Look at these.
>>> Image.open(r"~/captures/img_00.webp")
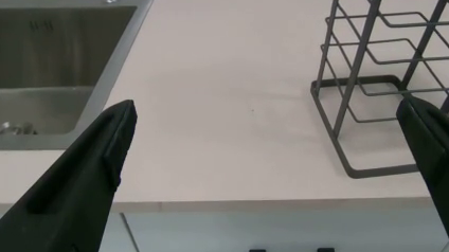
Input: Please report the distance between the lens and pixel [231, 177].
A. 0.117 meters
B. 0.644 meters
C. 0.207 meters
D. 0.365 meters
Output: D
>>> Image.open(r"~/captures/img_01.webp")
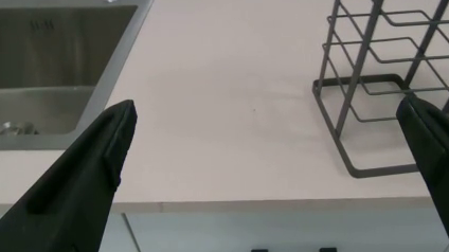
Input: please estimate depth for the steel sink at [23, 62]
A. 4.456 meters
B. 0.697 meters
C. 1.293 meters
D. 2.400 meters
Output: B
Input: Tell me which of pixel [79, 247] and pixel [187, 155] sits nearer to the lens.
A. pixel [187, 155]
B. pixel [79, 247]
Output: B
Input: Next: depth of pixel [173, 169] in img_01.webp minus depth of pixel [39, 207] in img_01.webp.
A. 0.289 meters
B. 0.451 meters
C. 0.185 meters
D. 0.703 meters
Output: A
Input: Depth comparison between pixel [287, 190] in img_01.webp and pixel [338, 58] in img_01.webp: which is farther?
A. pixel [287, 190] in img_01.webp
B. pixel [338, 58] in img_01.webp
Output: B
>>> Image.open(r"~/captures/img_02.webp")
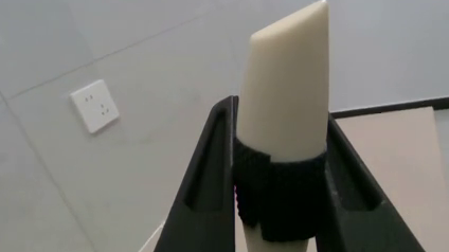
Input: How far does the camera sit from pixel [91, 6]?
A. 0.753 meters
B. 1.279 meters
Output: A
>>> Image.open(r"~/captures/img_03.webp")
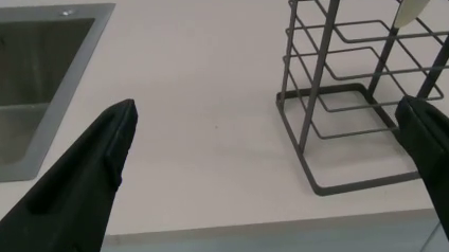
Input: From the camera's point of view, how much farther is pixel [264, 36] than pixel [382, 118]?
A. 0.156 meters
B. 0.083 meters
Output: A
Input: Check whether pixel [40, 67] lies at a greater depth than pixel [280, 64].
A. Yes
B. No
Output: A
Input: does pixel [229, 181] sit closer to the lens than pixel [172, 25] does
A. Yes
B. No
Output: A
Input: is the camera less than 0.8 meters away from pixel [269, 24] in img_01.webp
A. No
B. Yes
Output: B
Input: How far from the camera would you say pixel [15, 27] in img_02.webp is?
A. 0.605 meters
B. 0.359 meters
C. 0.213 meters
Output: A
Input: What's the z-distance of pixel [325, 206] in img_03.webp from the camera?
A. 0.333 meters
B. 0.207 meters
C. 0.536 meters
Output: A
